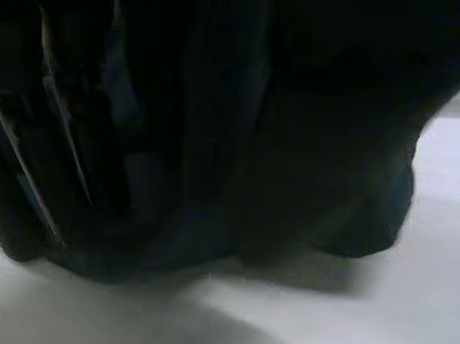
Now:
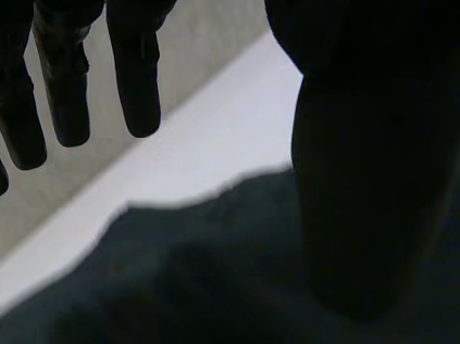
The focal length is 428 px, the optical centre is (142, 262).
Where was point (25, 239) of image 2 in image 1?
out of view
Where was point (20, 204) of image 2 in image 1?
out of view
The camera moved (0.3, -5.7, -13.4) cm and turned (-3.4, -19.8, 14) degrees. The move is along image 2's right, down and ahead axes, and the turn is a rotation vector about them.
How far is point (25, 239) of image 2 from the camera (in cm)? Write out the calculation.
In image 1: out of view, so can't triangulate
Estimated depth ≈ 73.9 cm
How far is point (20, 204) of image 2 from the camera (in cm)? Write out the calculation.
In image 1: out of view, so can't triangulate
Estimated depth ≈ 72.3 cm
